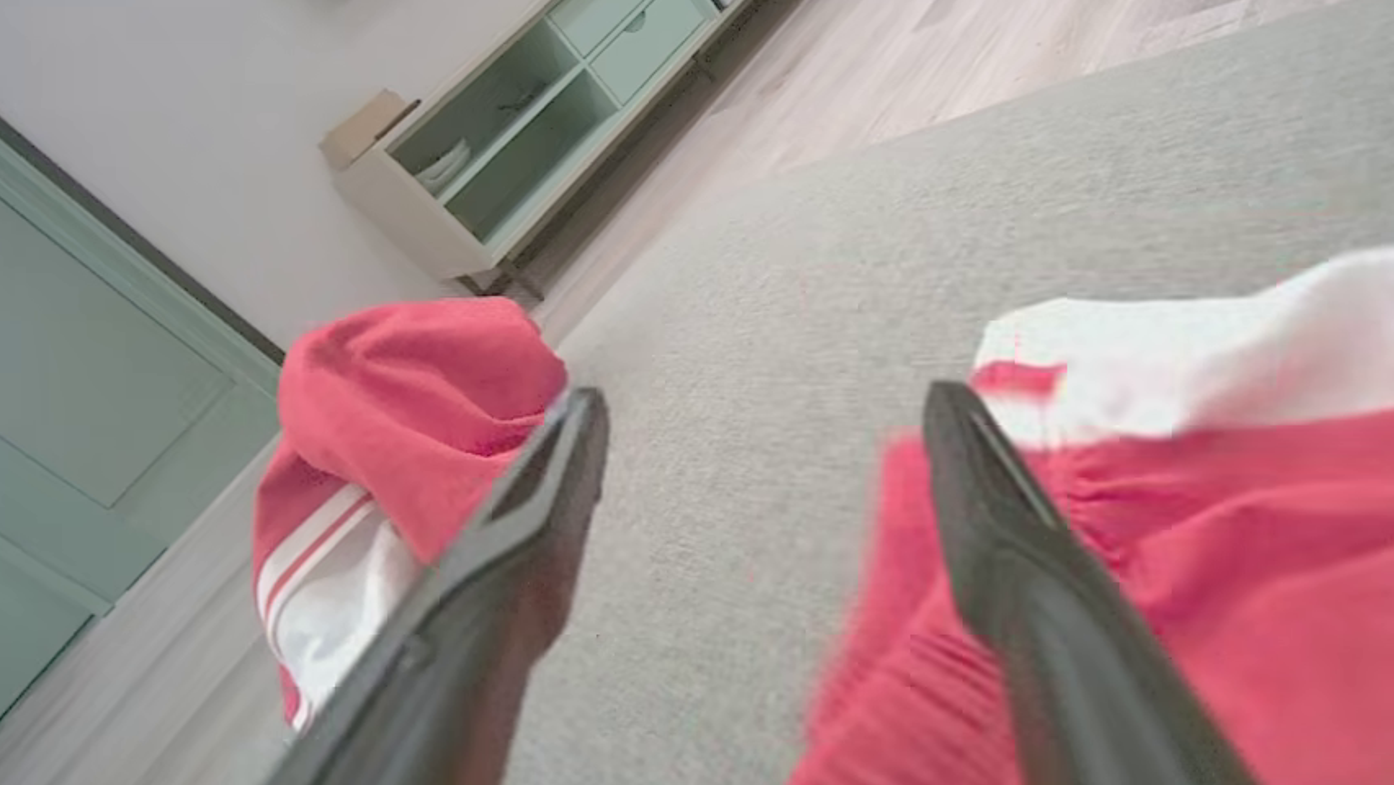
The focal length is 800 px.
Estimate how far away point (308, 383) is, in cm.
33.7
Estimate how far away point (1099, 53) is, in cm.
113.3
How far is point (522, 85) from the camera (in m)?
2.114
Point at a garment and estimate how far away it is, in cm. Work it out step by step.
Position in the image: (422, 381)
Edges: (255, 591), (487, 298)
Apparent size = √((487 - 255)² + (591 - 298)²) = 374 px
True size ≈ 15.9 cm
Distance from the camera = focal length × true size / apparent size = 800 × 15.9 / 374 = 34.0 cm
